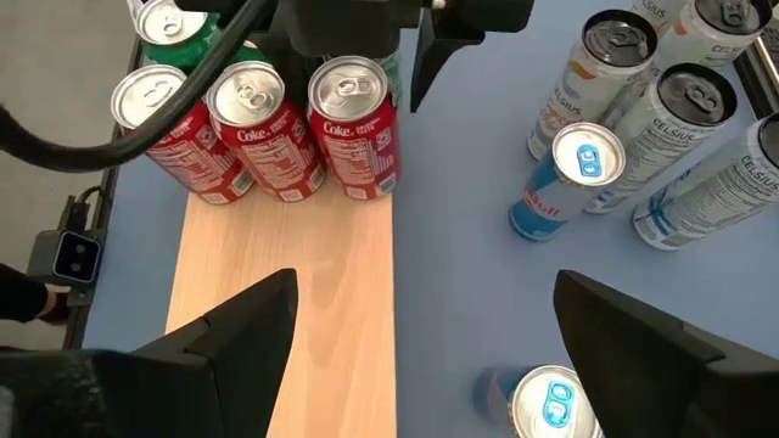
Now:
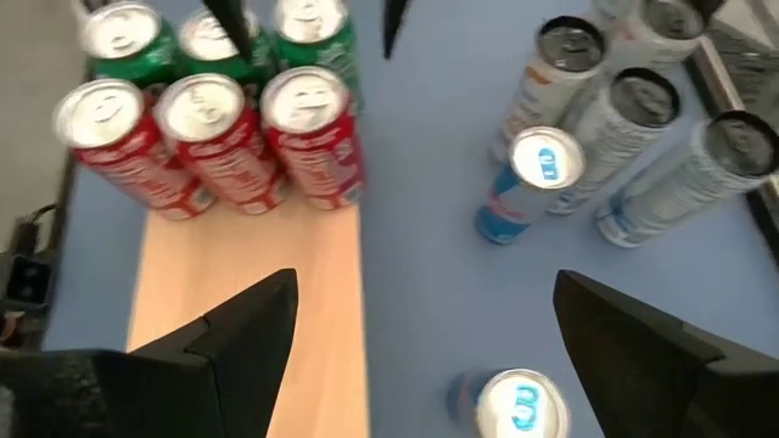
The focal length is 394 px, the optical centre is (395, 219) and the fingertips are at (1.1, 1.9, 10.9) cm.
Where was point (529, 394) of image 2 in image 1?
[563, 391]
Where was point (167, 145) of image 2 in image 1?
[213, 129]
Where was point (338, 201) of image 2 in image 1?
[374, 191]
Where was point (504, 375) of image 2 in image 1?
[537, 371]
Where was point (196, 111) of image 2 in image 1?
[242, 97]
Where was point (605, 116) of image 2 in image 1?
[652, 112]
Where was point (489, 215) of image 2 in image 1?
[525, 212]
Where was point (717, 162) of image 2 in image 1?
[772, 163]
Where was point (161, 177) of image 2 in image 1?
[204, 161]
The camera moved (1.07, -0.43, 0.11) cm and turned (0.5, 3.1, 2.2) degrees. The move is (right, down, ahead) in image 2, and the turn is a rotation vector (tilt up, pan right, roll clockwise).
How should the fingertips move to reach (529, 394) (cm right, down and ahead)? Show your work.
In image 1: (563, 391)
Lens distortion: small, but the parallax is too slight for a reliable depth
Estimated depth ≈ 23.1 cm
Right of the camera = (x - centre x) × depth / focal length = (529 - 395) × 23.1 / 394 = 7.9 cm
Down from the camera = (y - centre y) × depth / focal length = (394 - 219) × 23.1 / 394 = 10.3 cm
Offset = (right, down, depth) - fingertips = (7.9, 10.3, 23.1) - (1.1, 1.9, 10.9) = (6.8, 8.4, 12.2) cm
Between the fingers? no
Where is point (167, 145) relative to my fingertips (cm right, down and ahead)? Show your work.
In image 1: (213, 129)
Lens distortion: small, but the parallax is too slight for a reliable depth
Estimated depth ≈ 27.2 cm
Right of the camera ≈ -15.9 cm
Down from the camera ≈ -5.2 cm
Offset = (right, down, depth) - fingertips = (-15.9, -5.2, 27.2) - (1.1, 1.9, 10.9) = (-17.0, -7.1, 16.3) cm
Between the fingers? no
